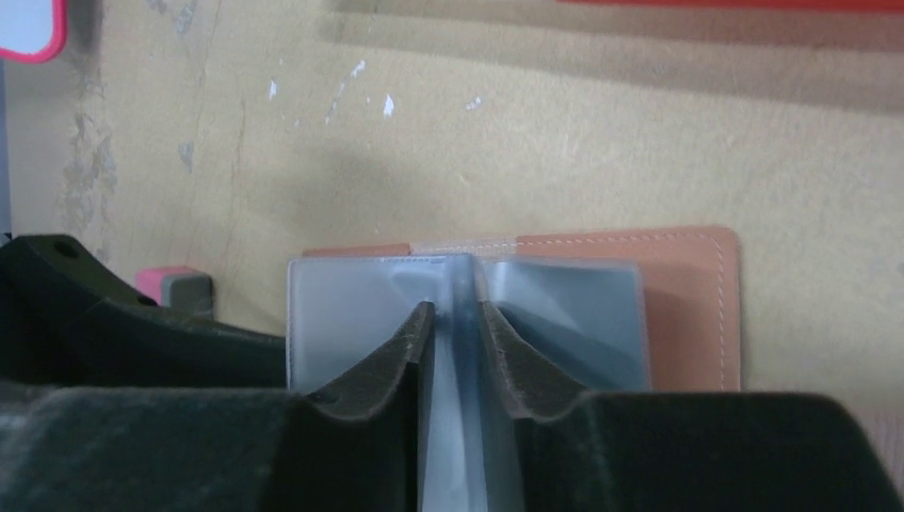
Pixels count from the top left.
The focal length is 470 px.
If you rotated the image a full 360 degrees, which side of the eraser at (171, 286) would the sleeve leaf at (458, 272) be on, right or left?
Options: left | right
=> right
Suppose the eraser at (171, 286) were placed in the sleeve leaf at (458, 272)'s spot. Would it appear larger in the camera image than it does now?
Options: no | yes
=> yes
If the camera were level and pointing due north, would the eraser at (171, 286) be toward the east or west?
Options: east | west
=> west
